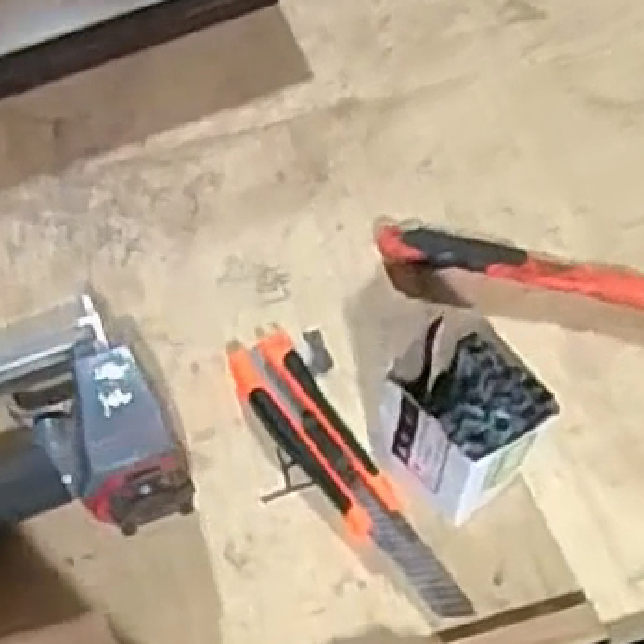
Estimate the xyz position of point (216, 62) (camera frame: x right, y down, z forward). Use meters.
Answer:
(-0.080, -0.195, 0.796)

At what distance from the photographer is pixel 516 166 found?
723 mm

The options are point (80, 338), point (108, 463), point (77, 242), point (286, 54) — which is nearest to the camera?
point (108, 463)

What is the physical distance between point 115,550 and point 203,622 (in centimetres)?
5.8

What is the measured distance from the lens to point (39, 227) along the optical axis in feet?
2.276

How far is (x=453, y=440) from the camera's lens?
1.705 ft

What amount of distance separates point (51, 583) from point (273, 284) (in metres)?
0.220

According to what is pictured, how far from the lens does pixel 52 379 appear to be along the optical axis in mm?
618

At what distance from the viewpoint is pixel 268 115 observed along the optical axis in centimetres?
74.8

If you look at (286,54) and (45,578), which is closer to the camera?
(45,578)

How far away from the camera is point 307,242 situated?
69.9cm

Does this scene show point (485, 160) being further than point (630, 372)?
Yes

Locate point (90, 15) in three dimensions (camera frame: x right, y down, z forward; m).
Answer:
(-0.166, -0.219, 0.750)

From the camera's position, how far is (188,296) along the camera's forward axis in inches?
26.21

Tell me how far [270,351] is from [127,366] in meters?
0.082

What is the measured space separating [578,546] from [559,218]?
22.4 centimetres

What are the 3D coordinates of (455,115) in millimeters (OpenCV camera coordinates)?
(92, -143, 747)

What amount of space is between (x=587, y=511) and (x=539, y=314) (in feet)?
0.414

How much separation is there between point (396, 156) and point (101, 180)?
199 mm

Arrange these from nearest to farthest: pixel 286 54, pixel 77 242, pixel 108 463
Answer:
pixel 108 463
pixel 77 242
pixel 286 54

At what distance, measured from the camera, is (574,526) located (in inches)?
23.17

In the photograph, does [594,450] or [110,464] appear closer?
[110,464]

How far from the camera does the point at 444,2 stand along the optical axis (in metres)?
0.827
